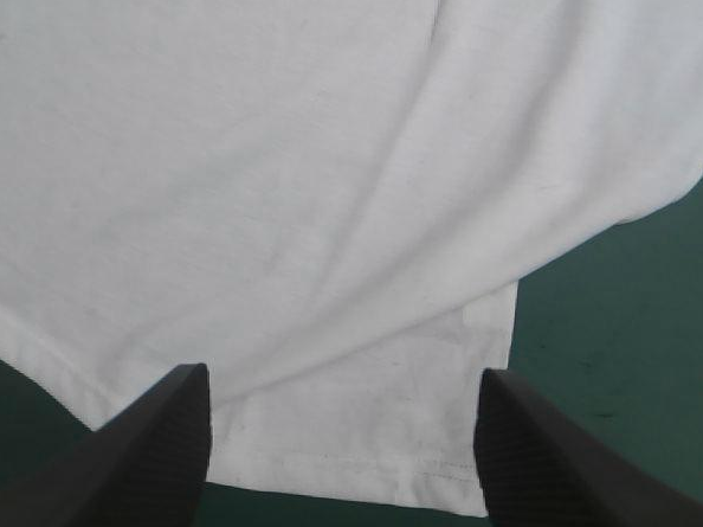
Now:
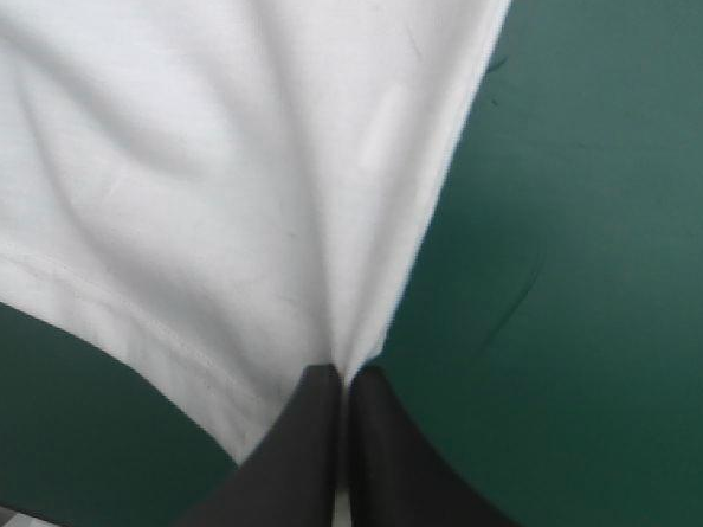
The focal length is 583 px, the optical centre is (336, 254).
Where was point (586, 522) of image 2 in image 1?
out of view
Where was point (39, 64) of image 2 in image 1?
[326, 320]
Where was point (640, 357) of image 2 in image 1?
out of view
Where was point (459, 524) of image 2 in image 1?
on the gripper
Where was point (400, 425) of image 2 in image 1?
on the gripper
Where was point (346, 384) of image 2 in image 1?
on the gripper
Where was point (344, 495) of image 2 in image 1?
on the gripper
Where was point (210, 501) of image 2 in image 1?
on the gripper
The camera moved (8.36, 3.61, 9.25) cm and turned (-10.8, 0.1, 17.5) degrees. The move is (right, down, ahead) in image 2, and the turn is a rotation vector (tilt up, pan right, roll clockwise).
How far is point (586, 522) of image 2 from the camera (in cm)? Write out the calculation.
Match in image 1: out of view, so can't triangulate
Depth ≈ 19.6 cm
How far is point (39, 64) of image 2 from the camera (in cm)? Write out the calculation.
Match in image 1: (326, 320)
Lens distortion: small
Without the rotation = (326, 320) rotated by (10.8, -0.1, -17.5) degrees = (329, 212)
Shift in x = 329 − 39 = 290 px
Pixels from centre = 329 − 336 = -7 px
Depth = (focal length × move right − pixels from centre × move ahead) / shift = (583 × 8.36 − (-7) × 9.25) / 290 = (4873.88 − (-64.75)) / 290 = 4938.63 / 290 = 17.0 cm
